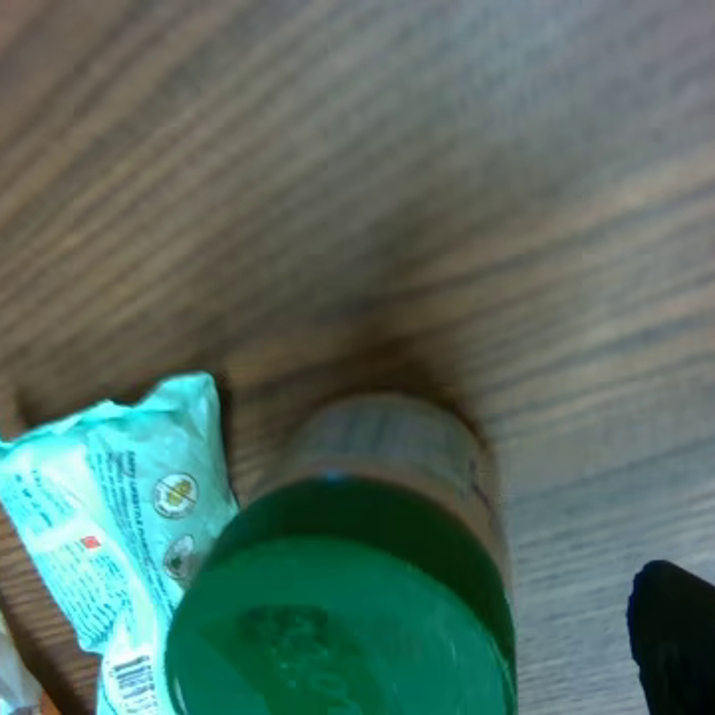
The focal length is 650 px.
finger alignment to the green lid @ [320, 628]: left by 0 millimeters, then down by 20 millimeters
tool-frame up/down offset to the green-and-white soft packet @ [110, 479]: down by 33 millimeters
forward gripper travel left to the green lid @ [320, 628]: 12 millimeters
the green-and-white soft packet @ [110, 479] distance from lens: 176 millimeters
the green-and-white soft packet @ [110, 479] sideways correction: left by 58 millimeters
